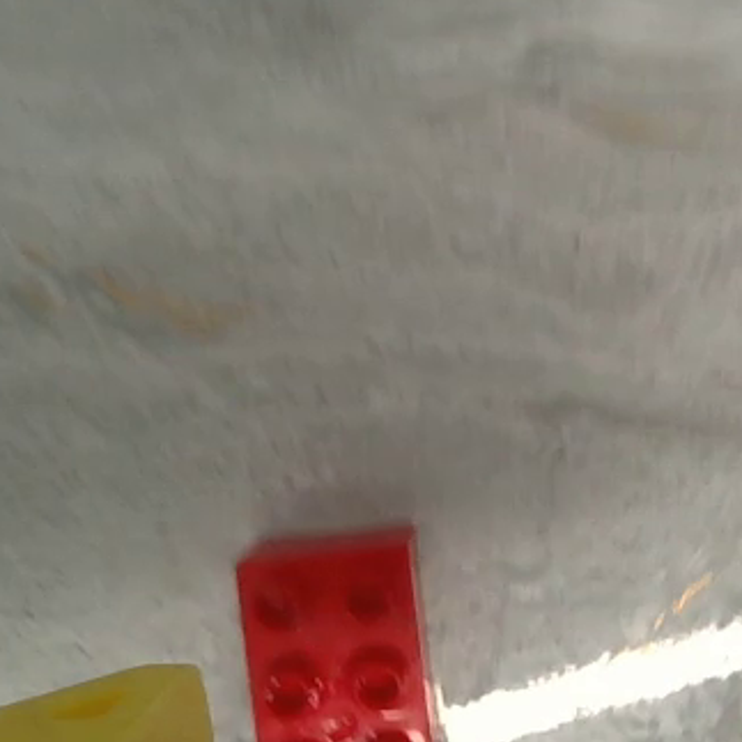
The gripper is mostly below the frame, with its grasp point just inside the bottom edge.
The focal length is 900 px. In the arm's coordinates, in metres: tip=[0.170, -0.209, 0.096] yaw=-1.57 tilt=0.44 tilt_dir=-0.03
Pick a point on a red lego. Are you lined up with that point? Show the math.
Red lego: at (331, 605)
Where the gripper would land: (475, 548)
Error right in the picture ~ -0.026 m
Error up in the picture ~ -0.007 m
Picture right, in the arm's axes = (cos(yaw), sin(yaw)) = (cos(-1.57), sin(-1.57)) = (0.001, -1.000)
Picture up, in the arm's axes = (-sin(yaw), cos(yaw)) = (1.000, 0.001)
Move = error right * picture right + error up * picture up = -0.026 * (0.001, -1.000) + (-0.007) * (1.000, 0.001) = (-0.007, 0.026) m
New position = tip + move = (0.170, -0.209) + (-0.007, 0.026) = (0.163, -0.183) m
Length of the move = sqrt((-0.007)**2 + 0.026**2) = 0.027 m
Lined up (within 0.02 m)? 0.027 >= 0.02, so no
